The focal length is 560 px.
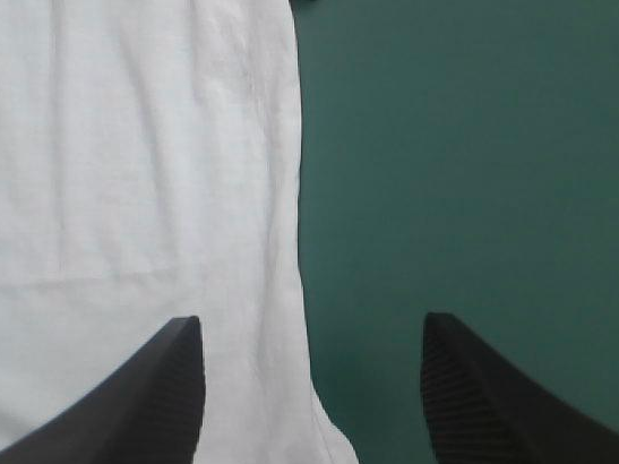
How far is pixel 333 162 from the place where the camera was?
33.9 centimetres

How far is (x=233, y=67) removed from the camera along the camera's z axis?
34.8 centimetres

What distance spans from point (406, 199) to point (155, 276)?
0.499 feet

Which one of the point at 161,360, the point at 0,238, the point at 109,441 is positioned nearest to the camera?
the point at 109,441

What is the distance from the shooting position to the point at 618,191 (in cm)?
33.4

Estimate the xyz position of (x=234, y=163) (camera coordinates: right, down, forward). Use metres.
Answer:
(-0.045, -0.041, 0.336)

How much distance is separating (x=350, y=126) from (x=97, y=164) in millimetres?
155

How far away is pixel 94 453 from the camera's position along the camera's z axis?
7.2cm

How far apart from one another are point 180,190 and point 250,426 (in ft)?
0.451

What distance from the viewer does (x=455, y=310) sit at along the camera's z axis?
32.0 centimetres

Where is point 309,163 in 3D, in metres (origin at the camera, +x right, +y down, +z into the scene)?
(0.000, -0.042, 0.339)

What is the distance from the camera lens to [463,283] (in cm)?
32.3

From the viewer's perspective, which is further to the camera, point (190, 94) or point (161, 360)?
point (190, 94)

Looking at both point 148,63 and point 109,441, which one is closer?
point 109,441

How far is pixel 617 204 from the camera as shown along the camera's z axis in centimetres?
33.2

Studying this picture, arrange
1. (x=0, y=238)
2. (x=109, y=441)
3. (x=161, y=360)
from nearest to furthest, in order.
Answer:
(x=109, y=441) → (x=161, y=360) → (x=0, y=238)

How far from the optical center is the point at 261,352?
30.6 cm

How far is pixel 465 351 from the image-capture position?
0.100 m

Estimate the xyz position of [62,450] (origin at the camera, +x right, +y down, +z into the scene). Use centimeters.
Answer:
(-3.2, 2.8, 7.3)

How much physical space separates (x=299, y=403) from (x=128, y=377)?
0.724 ft

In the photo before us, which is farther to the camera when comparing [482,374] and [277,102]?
[277,102]

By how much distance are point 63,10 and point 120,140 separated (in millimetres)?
101

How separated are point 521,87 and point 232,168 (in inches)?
7.31
